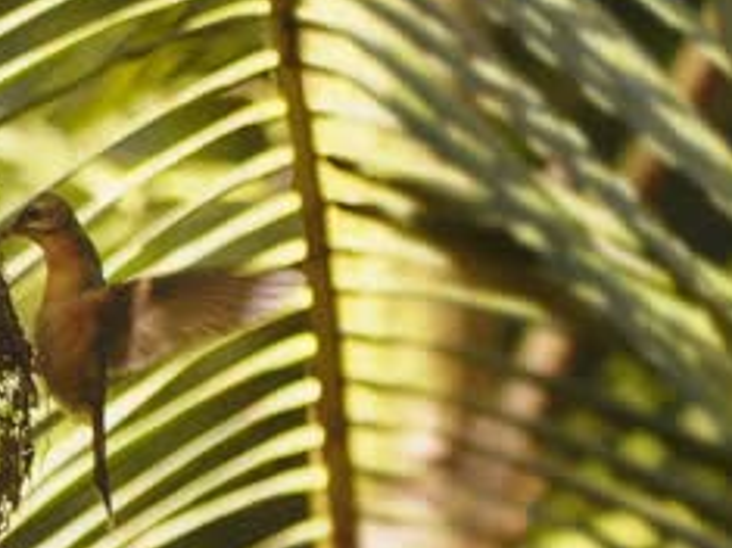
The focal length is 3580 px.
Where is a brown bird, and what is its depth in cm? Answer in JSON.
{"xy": [123, 316], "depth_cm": 100.5}
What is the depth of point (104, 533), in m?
1.113
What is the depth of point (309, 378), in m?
1.172
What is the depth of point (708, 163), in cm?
102.6
